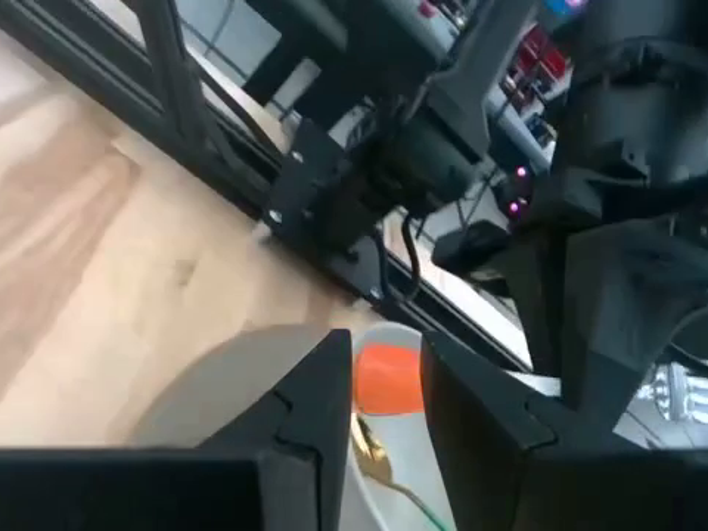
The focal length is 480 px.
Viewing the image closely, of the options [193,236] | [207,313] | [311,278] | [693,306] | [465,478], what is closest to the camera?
[465,478]

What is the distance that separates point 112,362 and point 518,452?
0.755 ft

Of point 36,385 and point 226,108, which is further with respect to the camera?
point 226,108

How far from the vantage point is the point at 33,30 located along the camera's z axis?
0.329 meters

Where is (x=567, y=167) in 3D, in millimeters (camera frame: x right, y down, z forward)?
(86, -40, 197)

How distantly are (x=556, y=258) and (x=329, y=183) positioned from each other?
25.0 cm

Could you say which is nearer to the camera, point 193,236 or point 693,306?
point 693,306

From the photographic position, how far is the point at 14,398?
199mm

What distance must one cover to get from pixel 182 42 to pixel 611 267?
30.5cm

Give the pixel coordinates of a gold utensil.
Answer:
(370, 444)

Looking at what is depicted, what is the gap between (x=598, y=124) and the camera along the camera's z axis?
0.635 ft

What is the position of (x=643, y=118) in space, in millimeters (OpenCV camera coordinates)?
(109, -55, 184)

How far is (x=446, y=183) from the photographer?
13.81 inches

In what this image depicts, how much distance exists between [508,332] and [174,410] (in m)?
0.497

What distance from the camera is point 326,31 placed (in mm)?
729

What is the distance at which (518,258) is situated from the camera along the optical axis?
0.680 feet

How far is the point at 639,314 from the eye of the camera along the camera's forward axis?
0.170 meters

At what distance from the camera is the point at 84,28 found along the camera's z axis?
36.5cm
